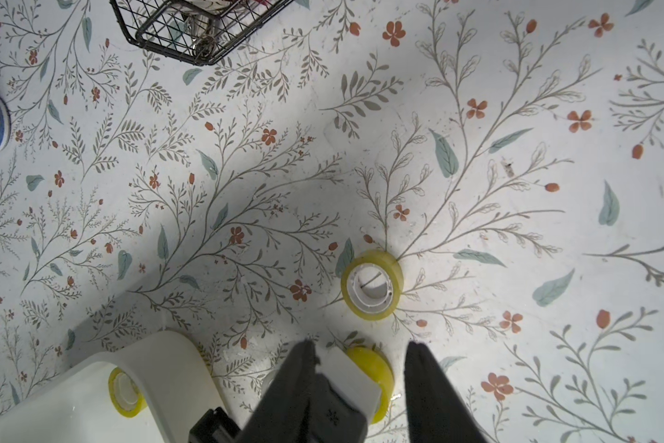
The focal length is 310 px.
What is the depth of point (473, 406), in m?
0.229
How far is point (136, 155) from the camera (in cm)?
31.5
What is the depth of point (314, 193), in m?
0.258
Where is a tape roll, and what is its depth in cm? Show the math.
Pixel: (371, 285)
Edge pixels: (350, 308), (397, 262)
Apparent span = √((397 − 350)² + (308 − 262)²) = 66 px
Real span ≈ 4.9 cm
Distance = focal length × real span ÷ apparent span = 310 × 4.9 ÷ 66 = 23.0 cm
